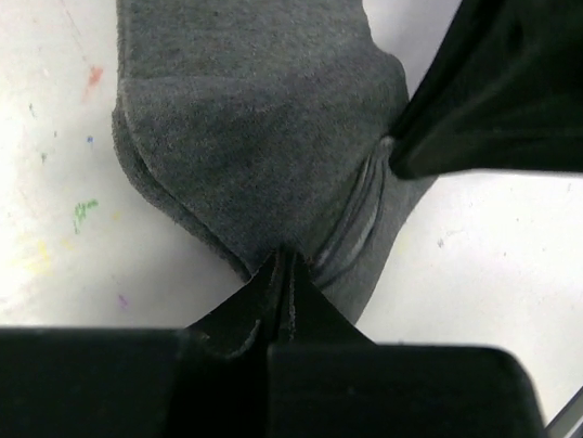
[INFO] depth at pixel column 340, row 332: 80 mm
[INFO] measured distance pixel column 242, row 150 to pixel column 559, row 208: 185 mm
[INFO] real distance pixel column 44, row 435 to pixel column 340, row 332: 57 mm
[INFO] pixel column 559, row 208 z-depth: 227 mm
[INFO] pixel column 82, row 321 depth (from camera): 129 mm
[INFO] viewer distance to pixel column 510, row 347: 218 mm
